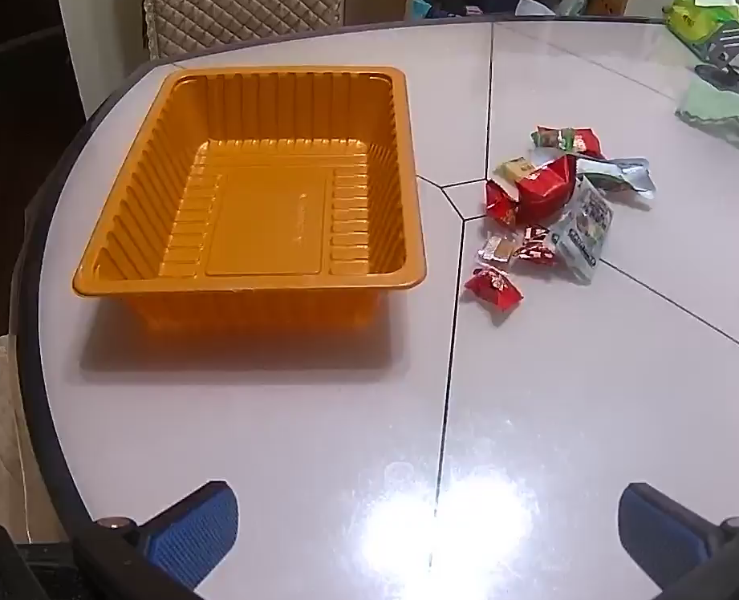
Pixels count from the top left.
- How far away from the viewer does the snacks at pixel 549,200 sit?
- About 458 mm
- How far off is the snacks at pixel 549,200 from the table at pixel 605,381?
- About 156 mm
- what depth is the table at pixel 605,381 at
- About 382 mm
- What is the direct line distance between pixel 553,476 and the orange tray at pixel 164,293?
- About 255 mm
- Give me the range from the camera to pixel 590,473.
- About 337 mm
